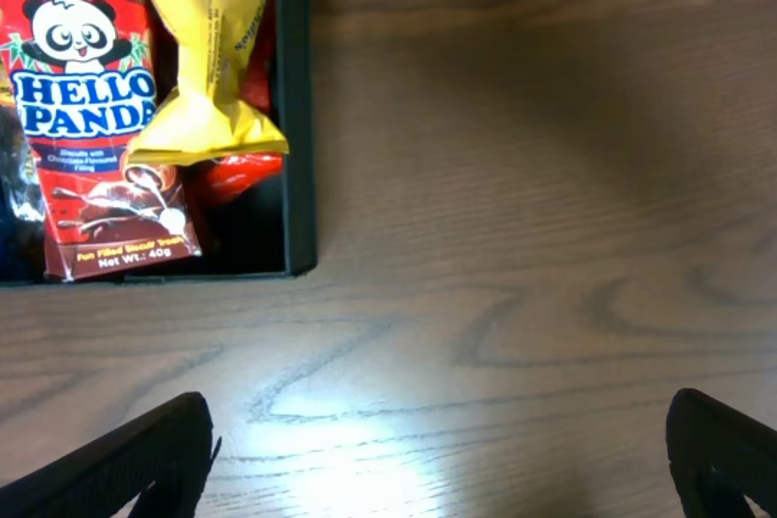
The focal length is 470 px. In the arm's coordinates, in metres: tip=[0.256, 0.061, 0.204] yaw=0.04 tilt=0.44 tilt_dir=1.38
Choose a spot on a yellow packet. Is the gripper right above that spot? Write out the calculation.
Yellow packet: pixel (207, 127)
Where the gripper would land: (398, 309)
Offset right in the image ≈ -0.083 m
Offset up in the image ≈ 0.089 m
Image right, in the arm's axes = (cos(yaw), sin(yaw)) = (cos(0.04), sin(0.04)) = (0.999, 0.040)
Image up, in the arm's axes = (-sin(yaw), cos(yaw)) = (-0.040, 0.999)
Move = offset right · image right + offset up · image up = -0.083 · (0.999, 0.040) + 0.089 · (-0.040, 0.999) = (-0.086, 0.086) m
Goal = tip + move = (0.256, 0.061) + (-0.086, 0.086) = (0.170, 0.147) m
Length of the move = √((-0.086)² + 0.086²) = 0.122 m
Lined up (within 0.02 m)? 0.122 ≥ 0.02, so no
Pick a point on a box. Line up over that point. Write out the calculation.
Box: pixel (261, 225)
Where the gripper would land: (398, 309)
Offset right in the image ≈ -0.088 m
Offset up in the image ≈ 0.056 m
Image right, in the arm's axes = (cos(yaw), sin(yaw)) = (cos(0.04), sin(0.04)) = (0.999, 0.040)
Image up, in the arm's axes = (-sin(yaw), cos(yaw)) = (-0.040, 0.999)
Move = offset right · image right + offset up · image up = -0.088 · (0.999, 0.040) + 0.056 · (-0.040, 0.999) = (-0.090, 0.052) m
Goal = tip + move = (0.256, 0.061) + (-0.090, 0.052) = (0.166, 0.113) m
Length of the move = √((-0.090)² + 0.052²) = 0.104 m
Lined up before moving (within 0.02 m)? 0.104 ≥ 0.02, so no
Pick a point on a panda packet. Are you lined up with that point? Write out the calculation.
Panda packet: pixel (69, 42)
Where the gripper would land: (398, 309)
Offset right in the image ≈ -0.141 m
Offset up in the image ≈ 0.125 m
Image right, in the arm's axes = (cos(yaw), sin(yaw)) = (cos(0.04), sin(0.04)) = (0.999, 0.040)
Image up, in the arm's axes = (-sin(yaw), cos(yaw)) = (-0.040, 0.999)
Move = offset right · image right + offset up · image up = -0.141 · (0.999, 0.040) + 0.125 · (-0.040, 0.999) = (-0.146, 0.119) m
Goal = tip + move = (0.256, 0.061) + (-0.146, 0.119) = (0.110, 0.180) m
Length of the move = √((-0.146)² + 0.119²) = 0.188 m
Lined up (within 0.02 m)? 0.188 ≥ 0.02, so no
